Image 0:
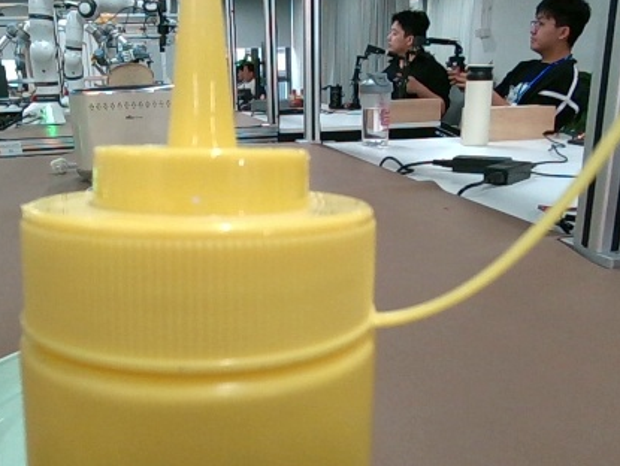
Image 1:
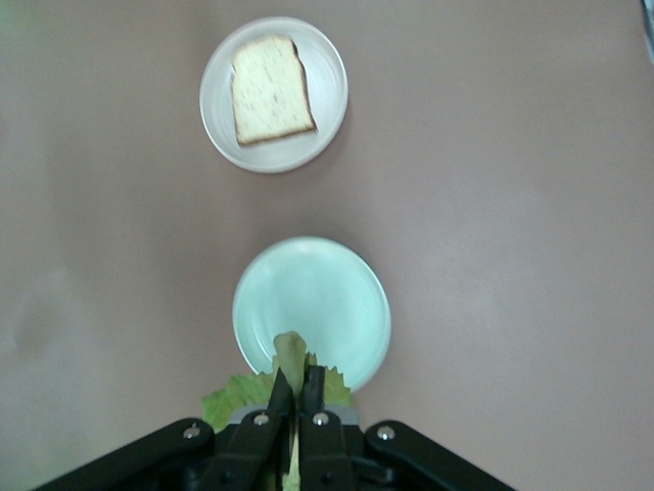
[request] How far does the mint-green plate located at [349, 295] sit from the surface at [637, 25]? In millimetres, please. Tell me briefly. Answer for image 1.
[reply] Around 458 millimeters.
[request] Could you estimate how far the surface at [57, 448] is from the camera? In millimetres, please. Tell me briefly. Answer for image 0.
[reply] Somewhere near 83 millimeters.
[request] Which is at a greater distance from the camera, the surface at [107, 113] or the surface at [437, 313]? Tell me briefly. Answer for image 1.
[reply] the surface at [107, 113]
